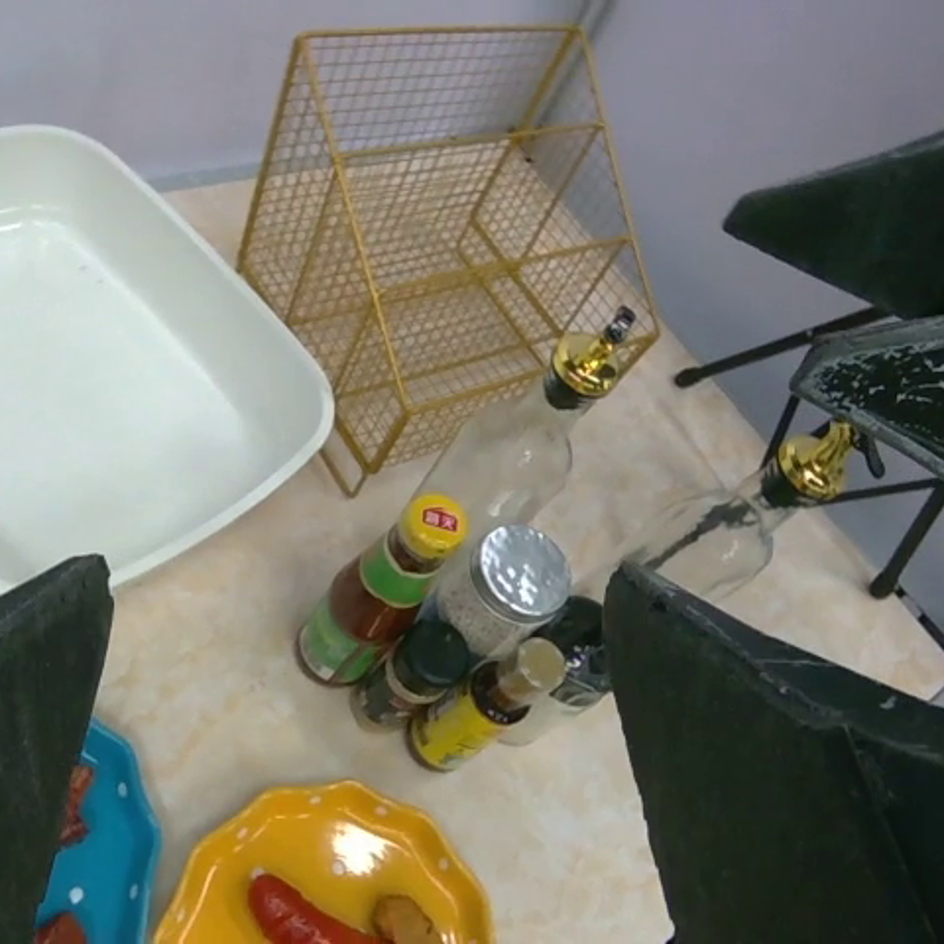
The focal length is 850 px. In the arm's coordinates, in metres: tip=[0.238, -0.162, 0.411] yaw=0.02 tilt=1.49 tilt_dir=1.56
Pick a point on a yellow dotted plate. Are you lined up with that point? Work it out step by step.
Yellow dotted plate: pixel (354, 846)
Spot straight below the gripper: (149, 904)
Offset right in the picture ≈ 0.118 m
Offset up in the picture ≈ 0.039 m
Picture right, in the arm's axes = (cos(yaw), sin(yaw)) = (cos(0.02), sin(0.02)) = (1.000, 0.020)
Picture up, in the arm's axes = (-sin(yaw), cos(yaw)) = (-0.020, 1.000)
Move = offset right × picture right + offset up × picture up = 0.118 × (1.000, 0.020) + 0.039 × (-0.020, 1.000) = (0.117, 0.041) m
Target = tip + move = (0.238, -0.162) + (0.117, 0.041) = (0.355, -0.121) m
Length of the move = √(0.117² + 0.041²) = 0.124 m
Lined up (within 0.02 m)? 0.124 ≥ 0.02, so no
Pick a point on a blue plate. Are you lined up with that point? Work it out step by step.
Blue plate: pixel (99, 885)
Spot straight below the gripper: (149, 904)
Offset right in the picture ≈ -0.027 m
Offset up in the picture ≈ 0.010 m
Picture right, in the arm's axes = (cos(yaw), sin(yaw)) = (cos(0.02), sin(0.02)) = (1.000, 0.020)
Picture up, in the arm's axes = (-sin(yaw), cos(yaw)) = (-0.020, 1.000)
Move = offset right × picture right + offset up × picture up = -0.027 × (1.000, 0.020) + 0.010 × (-0.020, 1.000) = (-0.027, 0.009) m
Target = tip + move = (0.238, -0.162) + (-0.027, 0.009) = (0.211, -0.153) m
Length of the move = √((-0.027)² + 0.009²) = 0.028 m
Lined up (within 0.02 m)? 0.028 ≥ 0.02, so no
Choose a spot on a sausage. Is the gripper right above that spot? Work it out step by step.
Sausage: pixel (274, 893)
Spot straight below the gripper: (149, 904)
Offset right in the picture ≈ 0.064 m
Offset up in the picture ≈ 0.007 m
Picture right, in the arm's axes = (cos(yaw), sin(yaw)) = (cos(0.02), sin(0.02)) = (1.000, 0.020)
Picture up, in the arm's axes = (-sin(yaw), cos(yaw)) = (-0.020, 1.000)
Move = offset right × picture right + offset up × picture up = 0.064 × (1.000, 0.020) + 0.007 × (-0.020, 1.000) = (0.064, 0.008) m
Target = tip + move = (0.238, -0.162) + (0.064, 0.008) = (0.302, -0.154) m
Length of the move = √(0.064² + 0.008²) = 0.064 m
Lined up (within 0.02 m)? 0.064 ≥ 0.02, so no
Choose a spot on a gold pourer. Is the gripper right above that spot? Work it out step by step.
Gold pourer: pixel (811, 457)
Spot straight below the gripper: (149, 904)
Offset right in the picture ≈ 0.281 m
Offset up in the picture ≈ 0.178 m
Picture right, in the arm's axes = (cos(yaw), sin(yaw)) = (cos(0.02), sin(0.02)) = (1.000, 0.020)
Picture up, in the arm's axes = (-sin(yaw), cos(yaw)) = (-0.020, 1.000)
Move = offset right × picture right + offset up × picture up = 0.281 × (1.000, 0.020) + 0.178 × (-0.020, 1.000) = (0.277, 0.184) m
Target = tip + move = (0.238, -0.162) + (0.277, 0.184) = (0.515, 0.022) m
Length of the move = √(0.277² + 0.184²) = 0.333 m
Lined up (within 0.02 m)? 0.333 ≥ 0.02, so no
